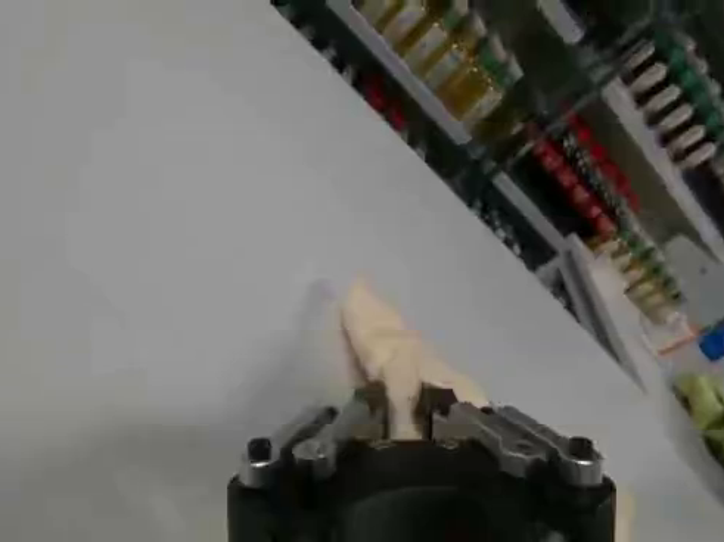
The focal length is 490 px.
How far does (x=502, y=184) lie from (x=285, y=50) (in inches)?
40.70

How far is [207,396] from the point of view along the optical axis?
0.592 ft

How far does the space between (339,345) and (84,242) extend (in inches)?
5.05

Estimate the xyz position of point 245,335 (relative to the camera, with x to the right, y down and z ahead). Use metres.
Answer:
(-0.050, 0.028, 0.212)

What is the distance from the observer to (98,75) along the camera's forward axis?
0.780 ft

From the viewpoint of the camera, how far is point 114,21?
10.80 inches

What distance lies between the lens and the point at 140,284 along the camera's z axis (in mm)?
186

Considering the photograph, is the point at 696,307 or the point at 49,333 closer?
the point at 49,333

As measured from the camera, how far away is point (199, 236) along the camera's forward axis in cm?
22.5

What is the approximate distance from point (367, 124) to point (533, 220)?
1.054m

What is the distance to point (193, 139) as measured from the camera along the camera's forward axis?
0.872 ft

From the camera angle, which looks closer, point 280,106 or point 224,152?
point 224,152

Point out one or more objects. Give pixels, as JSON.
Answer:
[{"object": "fabric", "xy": [390, 358]}]

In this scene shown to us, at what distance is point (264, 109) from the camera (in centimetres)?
35.0

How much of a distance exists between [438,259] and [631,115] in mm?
1139

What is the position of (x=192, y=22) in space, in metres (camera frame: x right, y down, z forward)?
(-0.118, -0.173, 0.343)

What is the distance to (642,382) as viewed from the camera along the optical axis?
84.1 centimetres

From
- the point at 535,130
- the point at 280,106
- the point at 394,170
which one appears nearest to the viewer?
the point at 280,106
